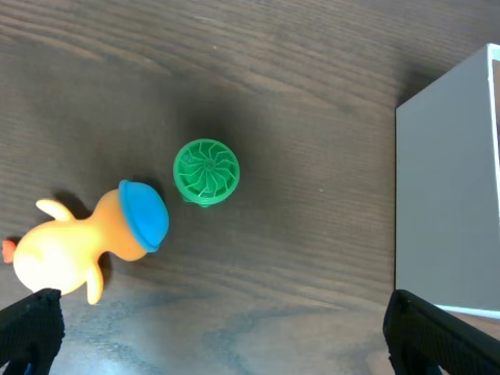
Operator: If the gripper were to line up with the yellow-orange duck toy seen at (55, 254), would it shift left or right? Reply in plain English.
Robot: The yellow-orange duck toy seen at (55, 254) lies to the gripper's left.
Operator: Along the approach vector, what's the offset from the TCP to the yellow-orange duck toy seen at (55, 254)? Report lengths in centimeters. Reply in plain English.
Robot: To be level with the yellow-orange duck toy seen at (55, 254), the gripper must still advance 9.9 centimeters.
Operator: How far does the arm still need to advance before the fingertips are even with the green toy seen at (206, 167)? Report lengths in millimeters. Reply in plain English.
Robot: The forward distance from the fingertips along the tool axis to the green toy seen at (206, 167) is 170 millimeters.
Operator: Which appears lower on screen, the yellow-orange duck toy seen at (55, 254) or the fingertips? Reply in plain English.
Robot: In the photo, the fingertips appear lower than the yellow-orange duck toy seen at (55, 254).
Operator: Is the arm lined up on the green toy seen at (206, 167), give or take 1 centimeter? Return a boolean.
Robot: false
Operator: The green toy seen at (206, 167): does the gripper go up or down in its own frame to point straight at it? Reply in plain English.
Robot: In the gripper's own frame, pointing straight at the green toy seen at (206, 167) requires the gripper to move down.
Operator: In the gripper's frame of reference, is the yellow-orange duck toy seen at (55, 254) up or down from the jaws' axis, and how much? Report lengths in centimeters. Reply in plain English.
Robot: The gripper's vertical error to the yellow-orange duck toy seen at (55, 254), expressed in its own frame, is 5.7 centimeters down.
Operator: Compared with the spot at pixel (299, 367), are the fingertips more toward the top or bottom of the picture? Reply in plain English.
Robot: The fingertips are closer to the top edge than the spot at pixel (299, 367).
